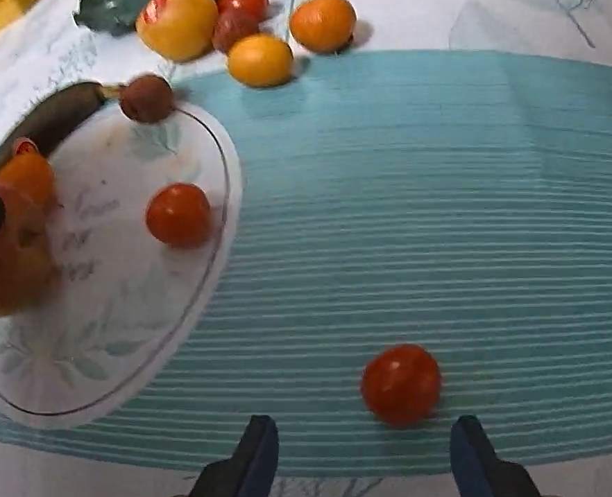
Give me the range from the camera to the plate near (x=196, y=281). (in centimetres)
18.5
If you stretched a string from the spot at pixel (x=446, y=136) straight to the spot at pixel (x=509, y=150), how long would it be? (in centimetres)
3.2
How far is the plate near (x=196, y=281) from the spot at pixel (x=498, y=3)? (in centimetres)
28.4
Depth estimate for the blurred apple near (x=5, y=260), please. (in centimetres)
16.4
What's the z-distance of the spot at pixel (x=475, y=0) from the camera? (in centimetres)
26.1
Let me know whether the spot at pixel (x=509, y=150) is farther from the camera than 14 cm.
yes
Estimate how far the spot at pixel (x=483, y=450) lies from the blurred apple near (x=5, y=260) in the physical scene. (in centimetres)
20.6
